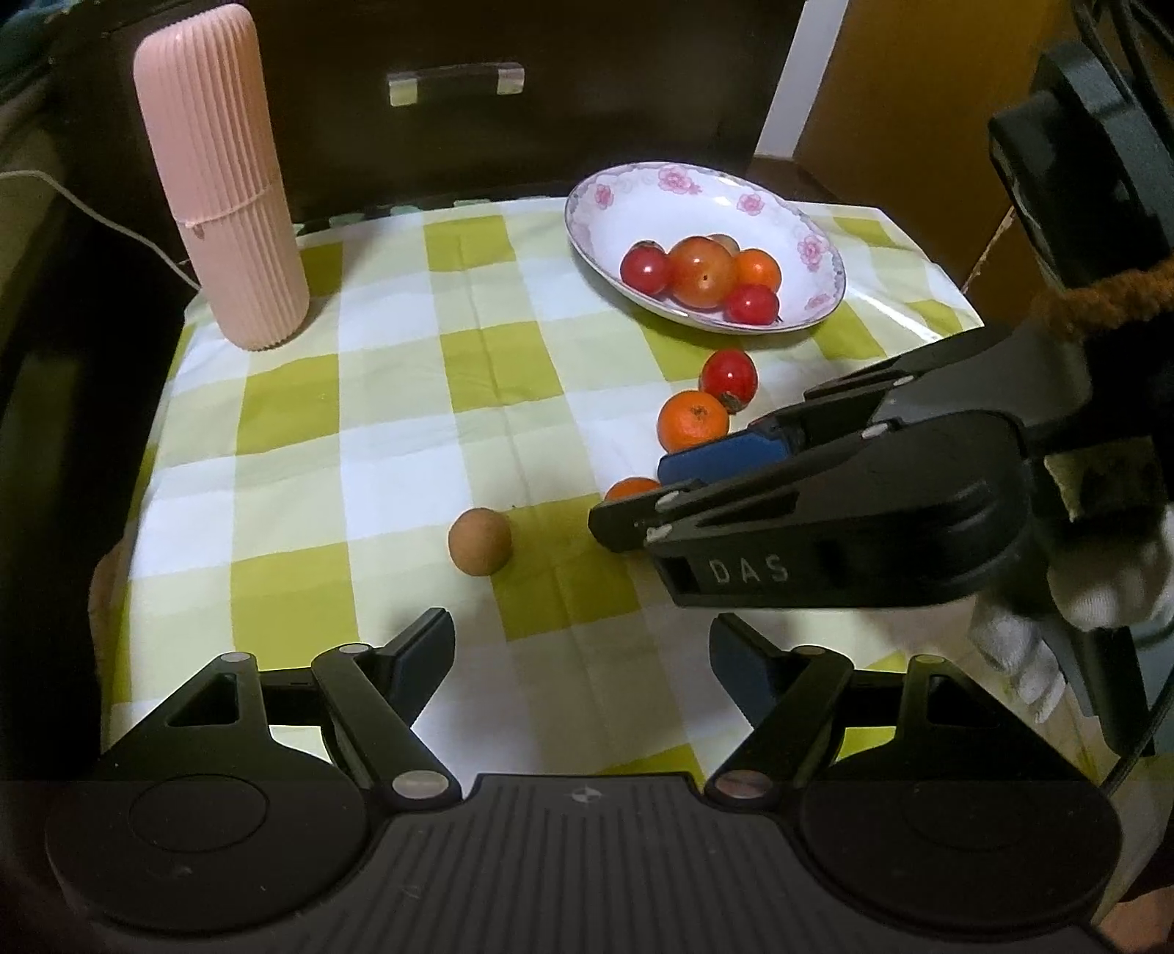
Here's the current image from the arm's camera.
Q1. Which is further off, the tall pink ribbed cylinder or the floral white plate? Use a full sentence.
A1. As for the tall pink ribbed cylinder and the floral white plate, the farther away is the floral white plate.

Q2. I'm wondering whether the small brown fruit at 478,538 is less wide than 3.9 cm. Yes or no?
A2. Yes.

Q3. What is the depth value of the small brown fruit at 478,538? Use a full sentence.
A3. Relative to the camera, the small brown fruit at 478,538 sits at a depth of 21 cm.

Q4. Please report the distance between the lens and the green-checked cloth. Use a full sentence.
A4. From where the picture was taken, the green-checked cloth is about 28 cm away.

